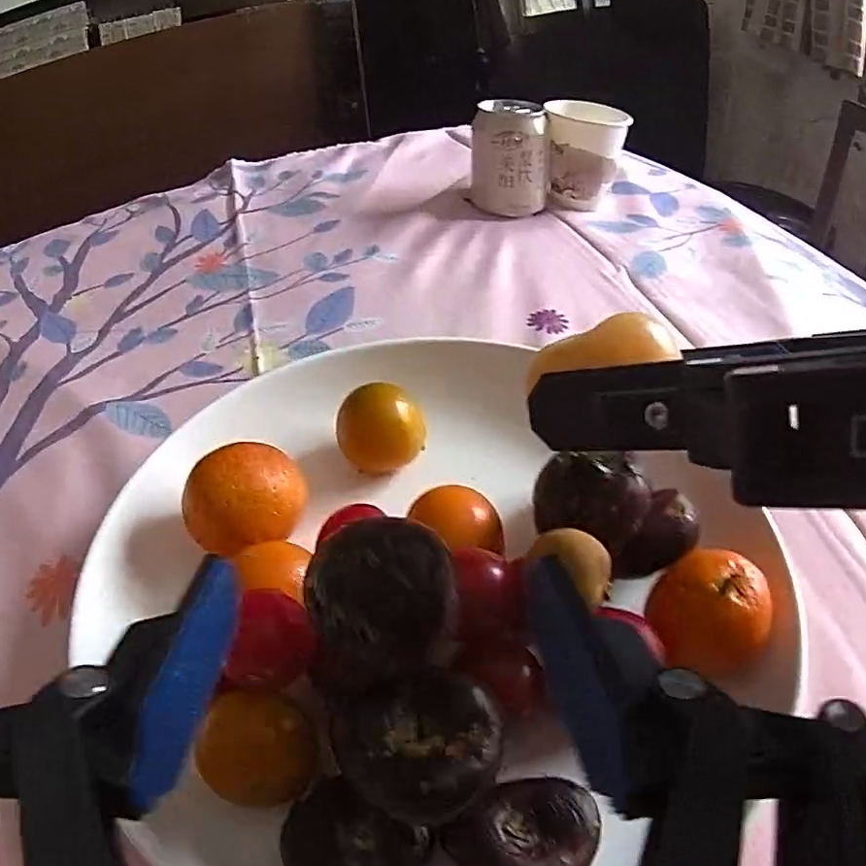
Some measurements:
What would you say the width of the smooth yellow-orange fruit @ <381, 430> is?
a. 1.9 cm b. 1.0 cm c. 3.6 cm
c
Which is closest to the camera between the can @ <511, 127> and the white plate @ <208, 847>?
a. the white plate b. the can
a
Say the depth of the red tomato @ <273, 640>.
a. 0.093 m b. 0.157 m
b
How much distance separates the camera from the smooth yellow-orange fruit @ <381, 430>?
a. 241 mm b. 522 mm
a
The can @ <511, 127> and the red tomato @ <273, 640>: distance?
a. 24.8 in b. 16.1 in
b
